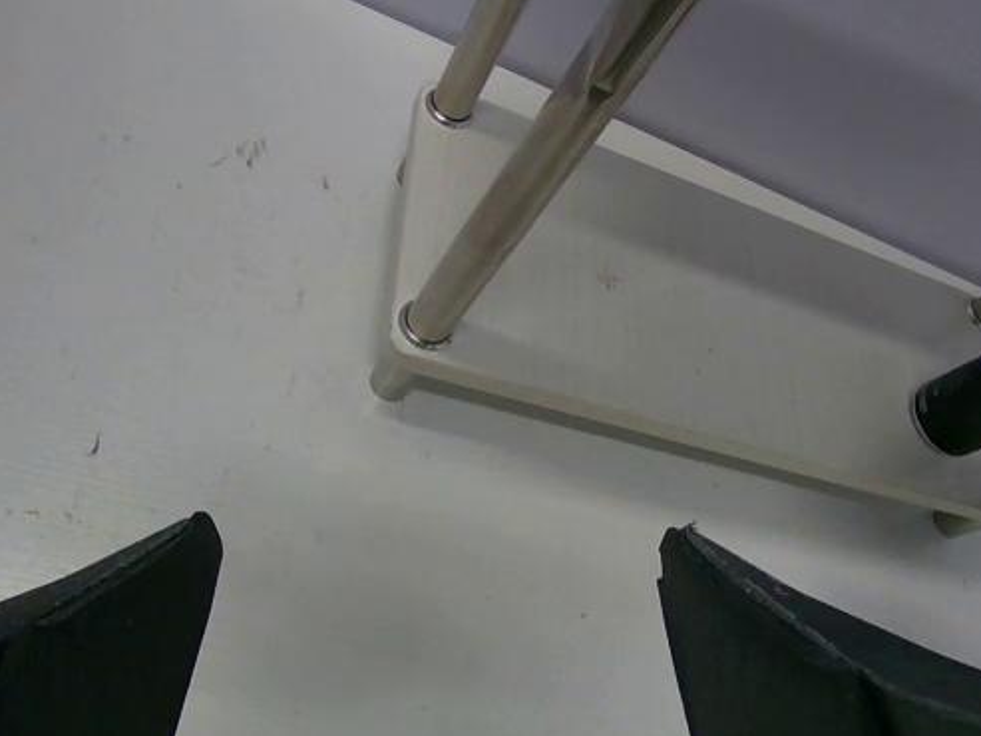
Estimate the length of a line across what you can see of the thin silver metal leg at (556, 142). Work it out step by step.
Real span ≈ 2.2 cm
Edges: (531, 124), (580, 159)
Span in the image = √((580 - 531)² + (159 - 124)²) = 60 px
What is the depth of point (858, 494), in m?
0.58
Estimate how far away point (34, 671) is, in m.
0.09
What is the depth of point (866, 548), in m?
0.56
